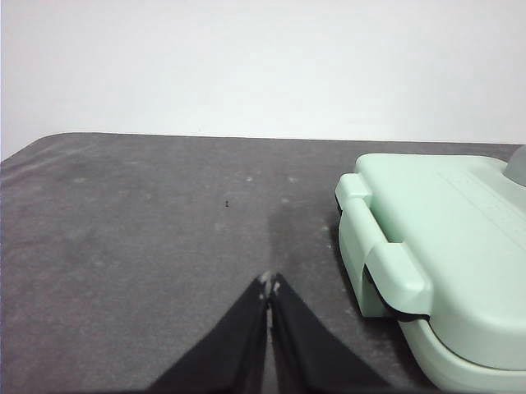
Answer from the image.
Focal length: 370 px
The forward offset of the flat grill plate at (444,247) from the gripper's fingertips along the gripper's axis is eleven centimetres.
The left/right displacement of the flat grill plate at (444,247) relative to the tool tip is eleven centimetres right.
